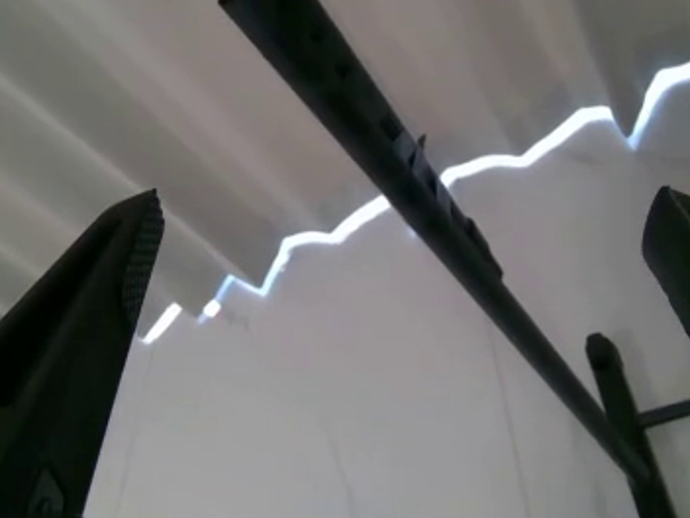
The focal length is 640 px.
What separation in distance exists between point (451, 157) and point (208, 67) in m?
0.47

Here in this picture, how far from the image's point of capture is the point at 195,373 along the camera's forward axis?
1338mm

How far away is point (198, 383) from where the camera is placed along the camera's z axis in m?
1.31

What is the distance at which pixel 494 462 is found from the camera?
0.88 metres

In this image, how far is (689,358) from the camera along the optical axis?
81.4cm

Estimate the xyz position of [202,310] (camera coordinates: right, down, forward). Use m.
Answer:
(-0.317, 0.115, 1.436)

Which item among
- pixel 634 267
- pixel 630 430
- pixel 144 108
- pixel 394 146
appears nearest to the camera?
pixel 394 146

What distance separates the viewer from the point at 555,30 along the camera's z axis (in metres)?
0.99

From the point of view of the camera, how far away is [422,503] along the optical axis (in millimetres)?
906

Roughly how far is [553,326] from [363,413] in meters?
0.33

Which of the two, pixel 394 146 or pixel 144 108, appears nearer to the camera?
pixel 394 146

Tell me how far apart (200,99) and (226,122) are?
0.06 metres

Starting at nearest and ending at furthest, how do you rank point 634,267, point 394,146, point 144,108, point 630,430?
1. point 394,146
2. point 630,430
3. point 634,267
4. point 144,108

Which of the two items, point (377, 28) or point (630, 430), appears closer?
point (630, 430)

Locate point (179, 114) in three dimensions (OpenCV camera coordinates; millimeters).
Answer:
(-291, -254, 1112)

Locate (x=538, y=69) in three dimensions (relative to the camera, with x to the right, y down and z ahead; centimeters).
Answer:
(32.7, -32.0, 105.7)

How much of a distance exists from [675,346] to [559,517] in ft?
0.87

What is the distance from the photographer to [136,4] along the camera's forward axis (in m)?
0.96

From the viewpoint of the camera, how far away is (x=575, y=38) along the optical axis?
3.238 ft

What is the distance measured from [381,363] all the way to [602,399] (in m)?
0.37

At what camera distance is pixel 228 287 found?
1.40m

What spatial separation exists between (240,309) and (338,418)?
0.41m
